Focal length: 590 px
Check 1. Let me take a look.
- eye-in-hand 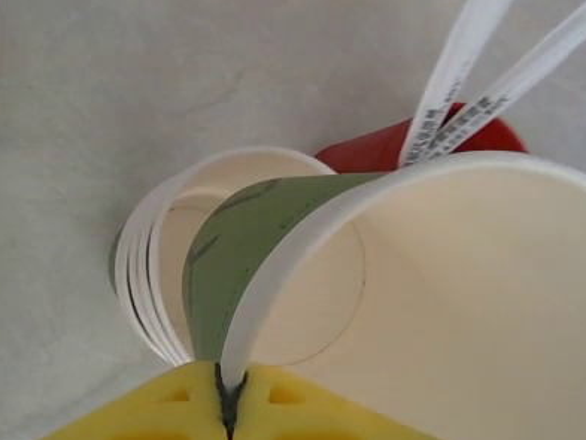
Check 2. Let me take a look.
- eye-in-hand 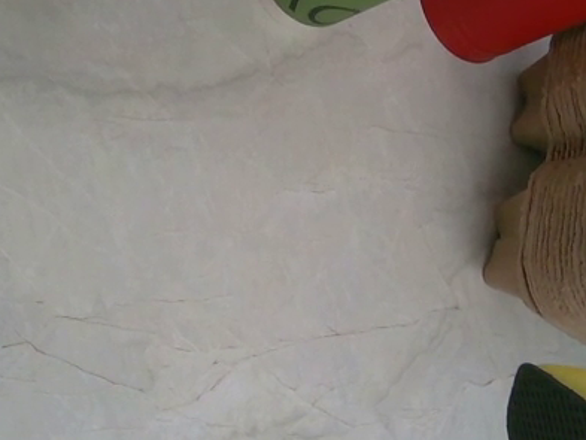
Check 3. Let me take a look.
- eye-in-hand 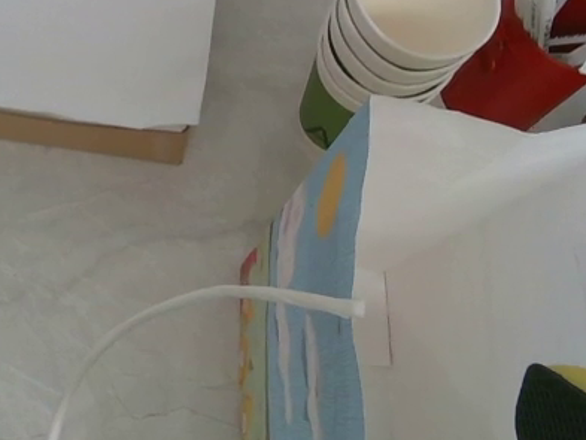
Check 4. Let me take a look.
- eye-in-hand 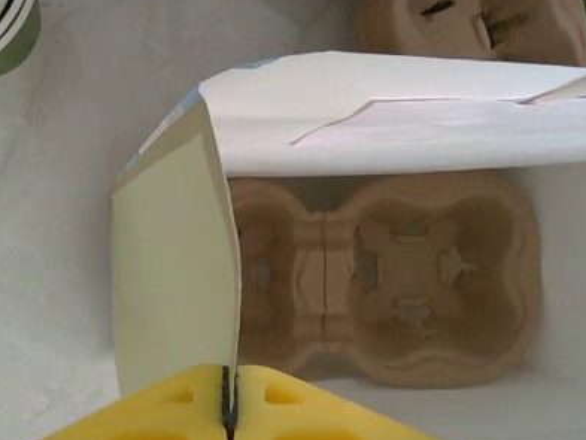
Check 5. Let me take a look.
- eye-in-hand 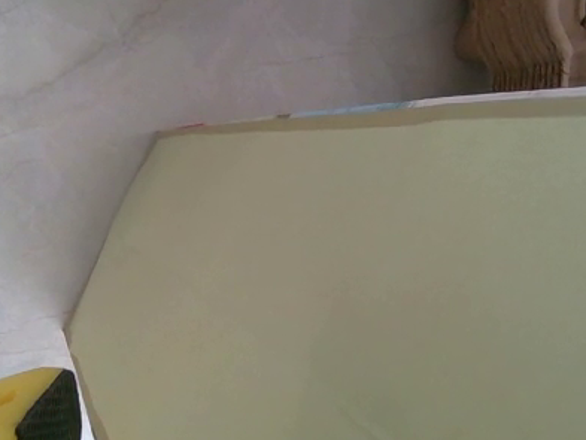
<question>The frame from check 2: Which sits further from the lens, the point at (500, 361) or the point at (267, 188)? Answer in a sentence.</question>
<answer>Seen from the camera, of the point at (267, 188) and the point at (500, 361) the further one is the point at (500, 361).</answer>
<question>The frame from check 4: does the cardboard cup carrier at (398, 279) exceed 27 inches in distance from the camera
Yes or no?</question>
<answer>no</answer>
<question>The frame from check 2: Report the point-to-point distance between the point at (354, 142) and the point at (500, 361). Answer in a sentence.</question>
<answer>The direct distance between the point at (354, 142) and the point at (500, 361) works out to 7.0 inches.</answer>
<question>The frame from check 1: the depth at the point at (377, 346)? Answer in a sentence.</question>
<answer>Relative to the camera, the point at (377, 346) sits at a depth of 6.8 inches.</answer>
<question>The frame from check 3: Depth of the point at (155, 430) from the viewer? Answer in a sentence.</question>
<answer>The scene depth at the point at (155, 430) is 15.3 inches.</answer>
